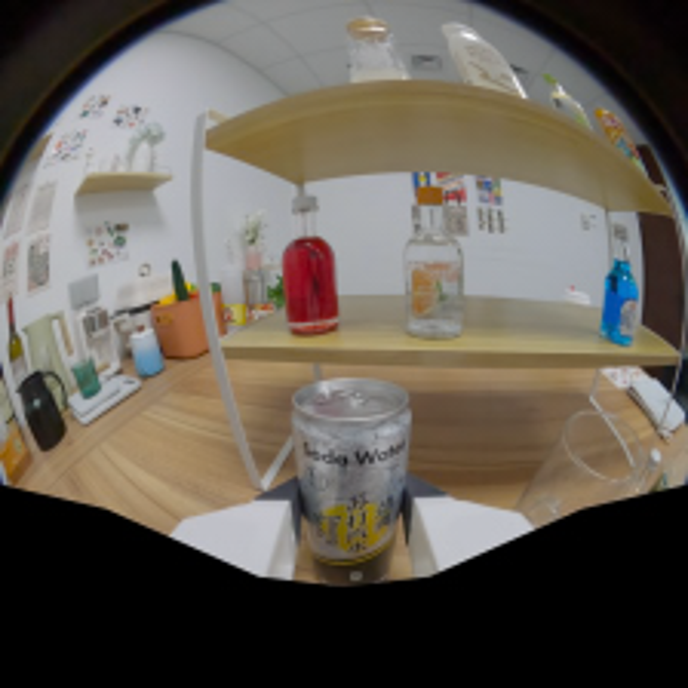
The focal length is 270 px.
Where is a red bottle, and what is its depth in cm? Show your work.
Position in the image: (311, 271)
Edges: (284, 259), (333, 259)
Span in pixels = 333 - 284 = 49 px
Actual span ≈ 3.4 cm
Depth = focal length * actual span / span in pixels = 270 * 3.4 / 49 = 18.7 cm
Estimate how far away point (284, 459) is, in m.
0.28
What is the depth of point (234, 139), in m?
0.14
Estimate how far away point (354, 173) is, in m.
0.28
